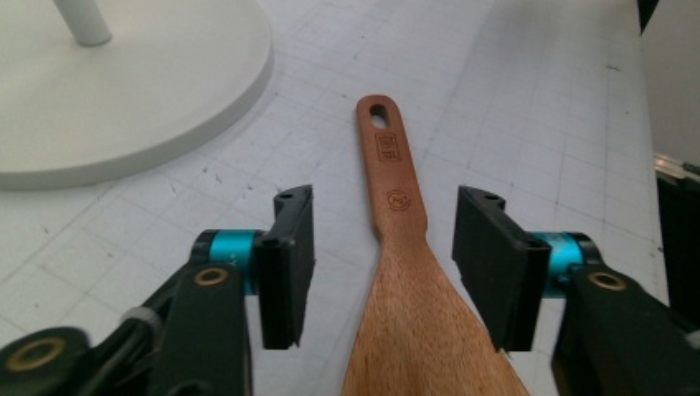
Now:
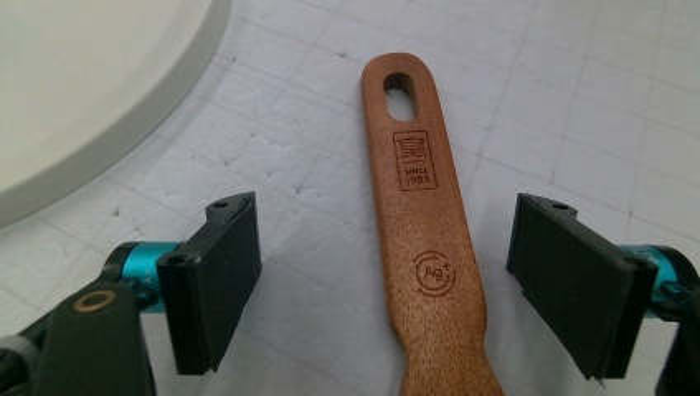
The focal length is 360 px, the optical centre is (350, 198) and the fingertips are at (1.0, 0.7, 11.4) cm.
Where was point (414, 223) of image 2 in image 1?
[386, 176]
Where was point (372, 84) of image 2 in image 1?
[363, 109]
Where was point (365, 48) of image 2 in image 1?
[358, 92]
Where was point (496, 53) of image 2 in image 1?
[436, 100]
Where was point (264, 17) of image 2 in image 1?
[295, 72]
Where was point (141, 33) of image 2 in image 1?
[222, 74]
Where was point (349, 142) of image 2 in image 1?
[348, 141]
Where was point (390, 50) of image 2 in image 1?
[373, 92]
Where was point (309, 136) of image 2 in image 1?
[324, 136]
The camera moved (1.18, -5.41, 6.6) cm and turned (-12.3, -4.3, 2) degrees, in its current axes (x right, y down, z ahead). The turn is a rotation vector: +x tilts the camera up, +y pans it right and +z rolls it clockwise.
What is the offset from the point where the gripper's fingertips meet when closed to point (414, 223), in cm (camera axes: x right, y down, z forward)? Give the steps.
Same point in image 1: (386, 176)
Lens distortion: small
With the camera's turn undone = (386, 176) rotated by (12.3, 4.3, -2) degrees = (413, 94)
Disparity in y = 94 - 223 = -129 px
Pixels from centre = 94 - 198 = -104 px
Depth = (focal length * move down - pixels from centre * move ahead) / disparity = (360 * (-5.41) - (-104) * 6.6) / (-129) = (-1947.6 - (-686.4)) / (-129) = -1261.2 / (-129) = 9.8 cm
Right of the camera = (x - centre x) * depth / focal length = (414 - 350) * 9.8 / 360 = 1.7 cm
Down from the camera = (y - centre y) * depth / focal length = (223 - 198) * 9.8 / 360 = 0.7 cm
From the fingertips = (right, down, depth) - fingertips = (1.7, 0.7, 9.8) - (1.0, 0.7, 11.4) = (0.7, 0.0, -1.6) cm
Would the fingertips close on that exact spot? yes
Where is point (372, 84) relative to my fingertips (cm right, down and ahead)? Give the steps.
Same point in image 1: (363, 109)
Lens distortion: small
With the camera's turn undone = (363, 109) rotated by (12.3, 4.3, -2) degrees = (388, 19)
Disparity in y = 19 - 84 = -65 px
Pixels from centre = 19 - 198 = -179 px
Depth = (focal length * move down - pixels from centre * move ahead) / disparity = (360 * (-5.41) - (-179) * 6.6) / (-65) = (-1947.6 - (-1181.4)) / (-65) = -766.2 / (-65) = 11.8 cm
Right of the camera = (x - centre x) * depth / focal length = (372 - 350) * 11.8 / 360 = 0.7 cm
Down from the camera = (y - centre y) * depth / focal length = (84 - 198) * 11.8 / 360 = -3.7 cm
From the fingertips = (right, down, depth) - fingertips = (0.7, -3.7, 11.8) - (1.0, 0.7, 11.4) = (-0.3, -4.4, 0.4) cm
Would the fingertips close on that exact spot? no
